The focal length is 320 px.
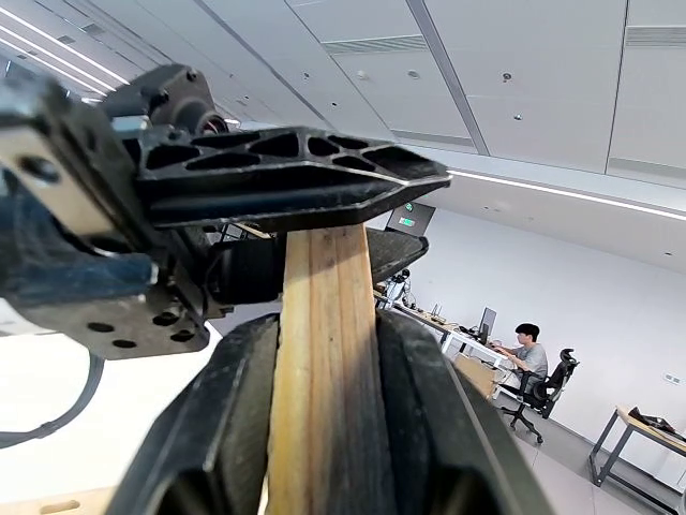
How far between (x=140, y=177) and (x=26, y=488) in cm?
39.9

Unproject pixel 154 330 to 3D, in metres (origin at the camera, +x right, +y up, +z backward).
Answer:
(-0.053, -0.014, -0.093)

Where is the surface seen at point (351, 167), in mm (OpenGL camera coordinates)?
(3, 32, -91)

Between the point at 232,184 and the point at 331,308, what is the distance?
0.041 metres

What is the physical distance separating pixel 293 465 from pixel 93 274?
0.065 m

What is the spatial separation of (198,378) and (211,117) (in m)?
0.113

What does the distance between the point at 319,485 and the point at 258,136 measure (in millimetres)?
84

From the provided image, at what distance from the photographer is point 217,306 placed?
132 mm

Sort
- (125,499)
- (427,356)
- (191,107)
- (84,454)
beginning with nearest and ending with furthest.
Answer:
(125,499)
(427,356)
(191,107)
(84,454)

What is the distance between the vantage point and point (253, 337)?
7.6cm

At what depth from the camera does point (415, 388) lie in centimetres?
6.2

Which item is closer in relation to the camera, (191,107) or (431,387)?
(431,387)

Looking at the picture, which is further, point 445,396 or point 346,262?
point 346,262

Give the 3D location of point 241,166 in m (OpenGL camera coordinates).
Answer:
(-0.025, 0.029, -0.082)

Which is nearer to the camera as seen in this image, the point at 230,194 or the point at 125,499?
the point at 125,499

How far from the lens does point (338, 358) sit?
8.3 cm

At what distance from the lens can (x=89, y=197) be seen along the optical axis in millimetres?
73

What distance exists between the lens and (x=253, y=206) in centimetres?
8.1

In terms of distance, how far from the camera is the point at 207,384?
0.209 feet

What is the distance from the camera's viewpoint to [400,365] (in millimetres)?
71

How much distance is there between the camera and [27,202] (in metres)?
0.079

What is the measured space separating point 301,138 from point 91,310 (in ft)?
0.224

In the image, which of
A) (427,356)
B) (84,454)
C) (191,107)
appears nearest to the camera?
(427,356)
